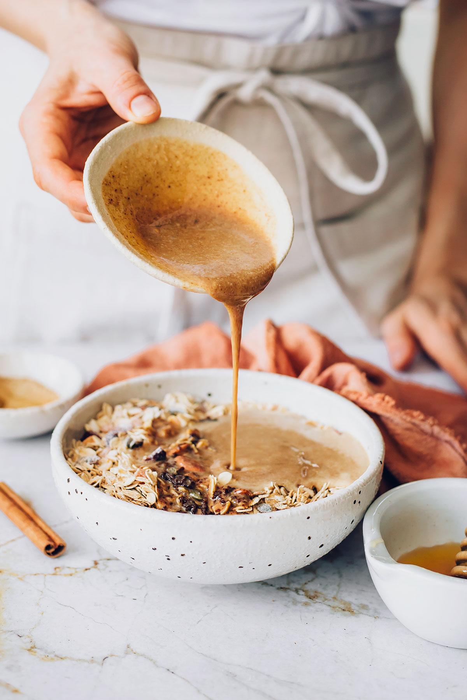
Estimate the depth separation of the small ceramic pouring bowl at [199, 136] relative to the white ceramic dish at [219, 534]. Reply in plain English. The offset in depth of the small ceramic pouring bowl at [199, 136] relative to the white ceramic dish at [219, 534] is 10.7 cm.
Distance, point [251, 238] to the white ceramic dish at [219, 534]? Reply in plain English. The segment joining point [251, 238] and the white ceramic dish at [219, 534] has a length of 18.2 cm.
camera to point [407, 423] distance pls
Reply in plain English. Looking through the camera, point [407, 423] is about 58.5 cm away.
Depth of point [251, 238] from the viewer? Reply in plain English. From the viewpoint of this photo, point [251, 238] is 56.8 cm away.
